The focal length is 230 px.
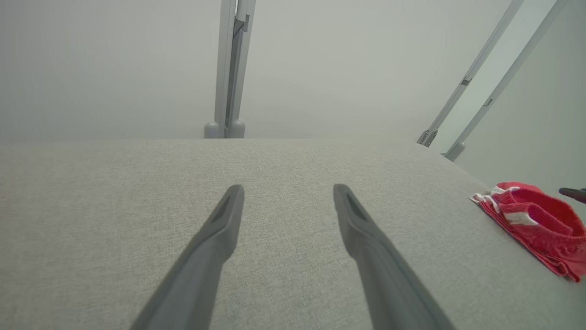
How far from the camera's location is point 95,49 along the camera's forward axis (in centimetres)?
40.9

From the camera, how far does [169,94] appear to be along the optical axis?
0.517 metres

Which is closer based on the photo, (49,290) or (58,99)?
(49,290)

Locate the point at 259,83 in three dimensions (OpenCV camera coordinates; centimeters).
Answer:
(-8.6, -20.2, 60.4)

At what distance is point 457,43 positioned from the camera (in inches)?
30.96

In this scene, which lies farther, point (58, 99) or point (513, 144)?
point (513, 144)

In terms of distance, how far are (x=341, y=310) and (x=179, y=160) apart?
219mm

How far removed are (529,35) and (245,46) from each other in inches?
39.06

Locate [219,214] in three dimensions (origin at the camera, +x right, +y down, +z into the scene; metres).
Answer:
(-0.027, 0.021, 0.086)

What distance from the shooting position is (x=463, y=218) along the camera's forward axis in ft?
1.025

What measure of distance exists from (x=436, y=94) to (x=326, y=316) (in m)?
1.023

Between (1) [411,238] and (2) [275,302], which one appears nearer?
(2) [275,302]

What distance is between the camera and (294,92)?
66.2 cm

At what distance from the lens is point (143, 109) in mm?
512

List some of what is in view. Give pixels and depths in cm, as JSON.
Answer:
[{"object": "garment", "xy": [535, 220], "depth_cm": 28.5}]

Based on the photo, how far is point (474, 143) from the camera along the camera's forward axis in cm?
90.7

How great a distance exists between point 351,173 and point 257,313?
0.737 feet

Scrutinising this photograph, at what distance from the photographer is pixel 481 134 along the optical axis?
88.4 cm
